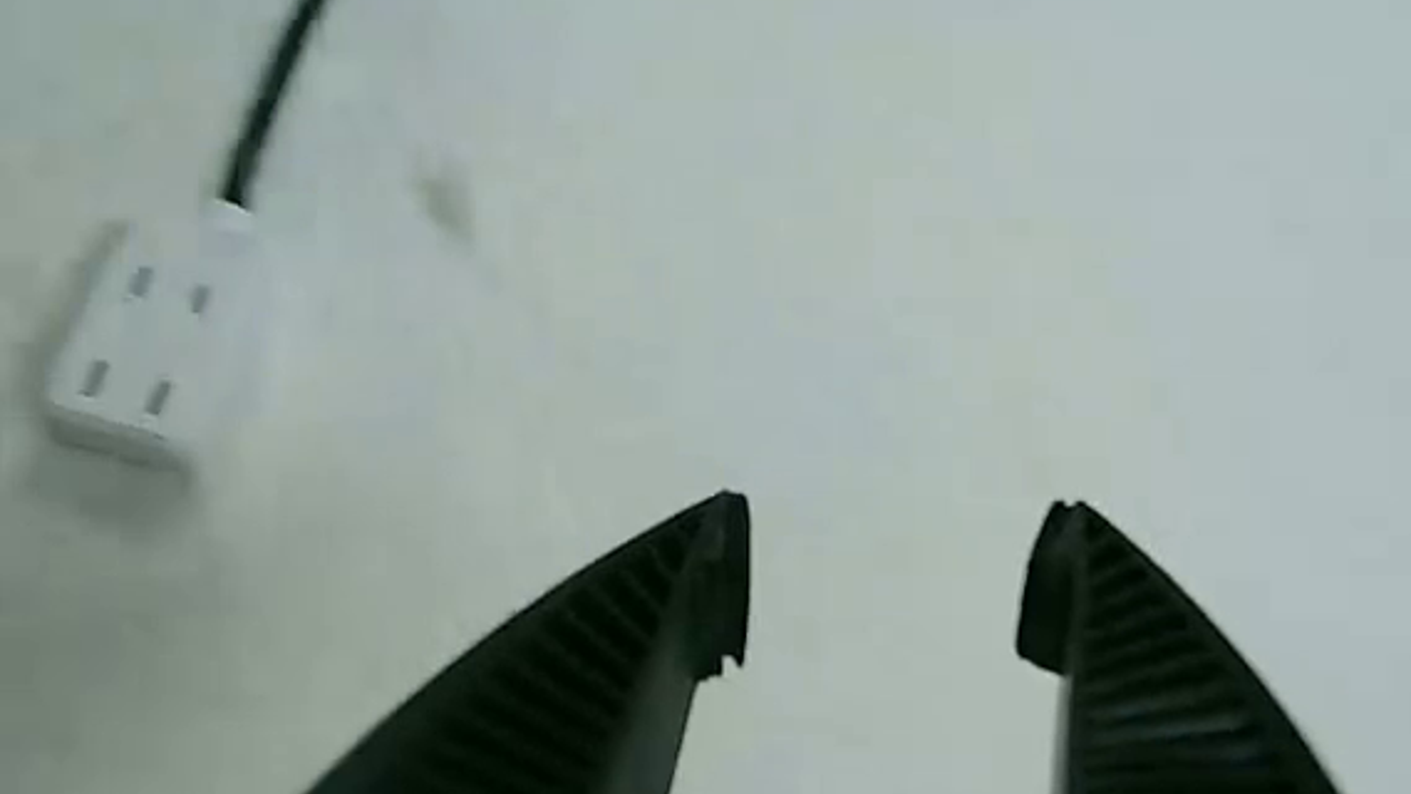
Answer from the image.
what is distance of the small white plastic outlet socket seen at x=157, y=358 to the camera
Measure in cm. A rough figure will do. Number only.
23
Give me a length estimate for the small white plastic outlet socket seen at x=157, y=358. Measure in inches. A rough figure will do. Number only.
2
